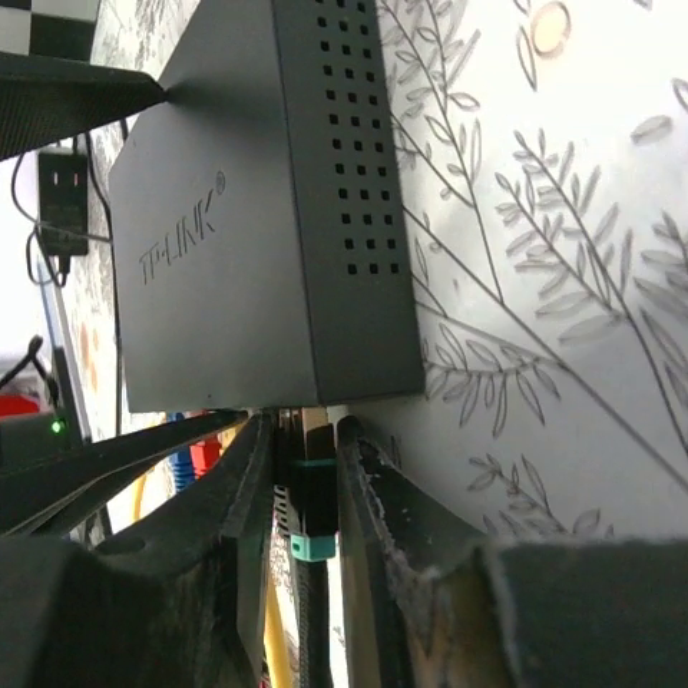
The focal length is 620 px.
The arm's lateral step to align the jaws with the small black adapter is 6.7 inches left.
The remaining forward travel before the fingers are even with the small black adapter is 11.3 inches.
